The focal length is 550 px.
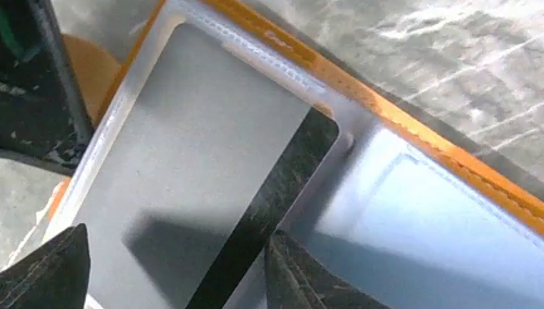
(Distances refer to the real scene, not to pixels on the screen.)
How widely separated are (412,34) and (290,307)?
0.078 m

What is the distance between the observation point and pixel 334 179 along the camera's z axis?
143 mm

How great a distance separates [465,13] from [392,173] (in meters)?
0.042

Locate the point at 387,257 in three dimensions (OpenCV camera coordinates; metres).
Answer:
(0.027, 0.025, 0.136)

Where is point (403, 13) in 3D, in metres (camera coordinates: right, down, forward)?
(0.033, -0.036, 0.147)

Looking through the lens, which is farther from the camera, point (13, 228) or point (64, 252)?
point (13, 228)

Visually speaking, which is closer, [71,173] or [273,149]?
[273,149]

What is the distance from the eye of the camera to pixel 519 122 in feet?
0.438

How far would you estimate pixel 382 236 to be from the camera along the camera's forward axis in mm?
137

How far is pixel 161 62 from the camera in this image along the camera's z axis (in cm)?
15.9

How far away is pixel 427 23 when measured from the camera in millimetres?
144

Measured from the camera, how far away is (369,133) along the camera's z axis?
14.1cm

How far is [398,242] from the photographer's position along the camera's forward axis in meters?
0.135

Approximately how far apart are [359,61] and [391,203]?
0.130 feet

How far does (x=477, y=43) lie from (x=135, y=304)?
0.115 meters

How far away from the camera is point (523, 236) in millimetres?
125

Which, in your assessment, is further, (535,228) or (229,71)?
(229,71)

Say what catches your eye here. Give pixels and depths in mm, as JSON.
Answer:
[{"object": "pale blue pocket", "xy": [457, 252], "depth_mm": 130}, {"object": "grey credit card", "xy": [193, 177], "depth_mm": 151}]
